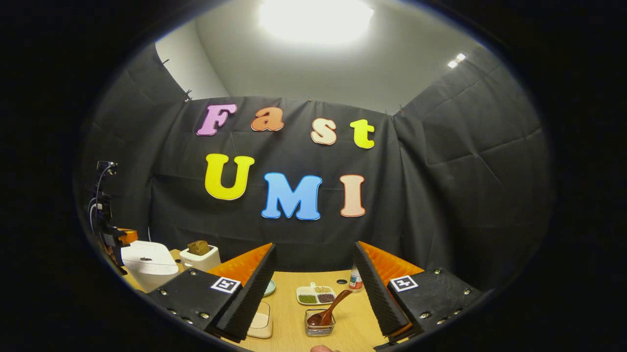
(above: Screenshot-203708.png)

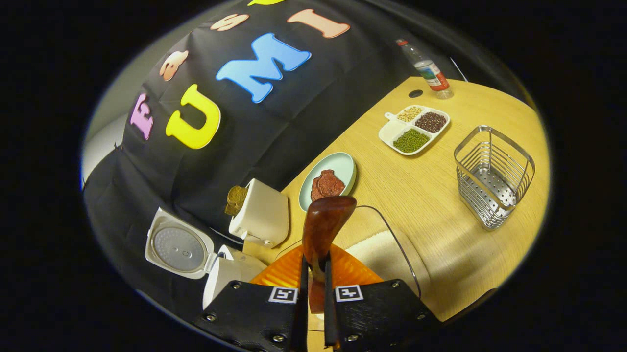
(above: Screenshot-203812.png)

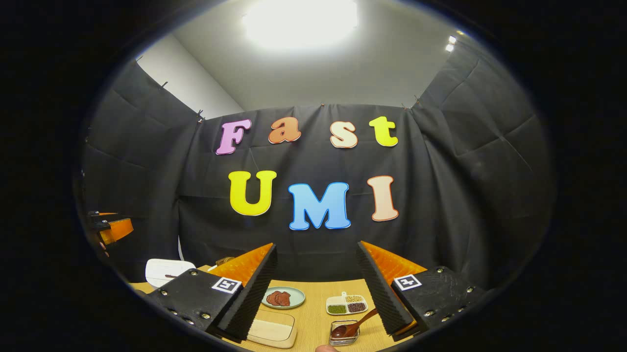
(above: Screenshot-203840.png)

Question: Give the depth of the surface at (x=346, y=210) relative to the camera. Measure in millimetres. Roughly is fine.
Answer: 885 mm

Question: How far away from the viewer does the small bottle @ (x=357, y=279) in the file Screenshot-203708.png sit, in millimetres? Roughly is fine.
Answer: 494 mm

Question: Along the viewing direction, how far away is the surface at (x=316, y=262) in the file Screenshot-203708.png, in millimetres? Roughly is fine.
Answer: 842 mm

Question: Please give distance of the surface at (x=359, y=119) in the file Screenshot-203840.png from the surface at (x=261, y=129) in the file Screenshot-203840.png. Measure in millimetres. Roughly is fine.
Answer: 735 mm

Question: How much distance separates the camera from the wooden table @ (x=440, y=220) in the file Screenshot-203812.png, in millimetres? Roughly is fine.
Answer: 171 mm

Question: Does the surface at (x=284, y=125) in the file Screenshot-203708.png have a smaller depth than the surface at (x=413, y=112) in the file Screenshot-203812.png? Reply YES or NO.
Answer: NO

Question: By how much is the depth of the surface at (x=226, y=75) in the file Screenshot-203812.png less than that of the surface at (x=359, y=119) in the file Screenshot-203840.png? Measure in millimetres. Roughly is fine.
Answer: 595 mm

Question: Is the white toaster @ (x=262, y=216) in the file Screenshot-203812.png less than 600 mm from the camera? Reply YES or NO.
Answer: YES

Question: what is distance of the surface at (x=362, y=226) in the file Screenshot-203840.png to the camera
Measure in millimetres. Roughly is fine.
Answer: 847 mm

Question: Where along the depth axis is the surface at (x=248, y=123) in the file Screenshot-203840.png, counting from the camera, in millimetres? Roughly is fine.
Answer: 1063 mm

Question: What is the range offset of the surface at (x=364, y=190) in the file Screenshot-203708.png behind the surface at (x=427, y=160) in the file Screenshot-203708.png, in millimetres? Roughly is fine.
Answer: 237 mm

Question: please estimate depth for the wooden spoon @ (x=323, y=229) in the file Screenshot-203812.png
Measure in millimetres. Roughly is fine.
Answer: 91 mm

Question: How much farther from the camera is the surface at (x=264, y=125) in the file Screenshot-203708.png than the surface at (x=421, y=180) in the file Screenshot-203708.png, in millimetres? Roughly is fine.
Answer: 196 mm

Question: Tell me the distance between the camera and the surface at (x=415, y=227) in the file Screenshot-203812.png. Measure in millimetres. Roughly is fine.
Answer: 199 mm

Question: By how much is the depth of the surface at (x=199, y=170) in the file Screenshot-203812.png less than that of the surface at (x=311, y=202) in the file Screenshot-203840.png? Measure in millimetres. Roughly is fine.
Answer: 228 mm

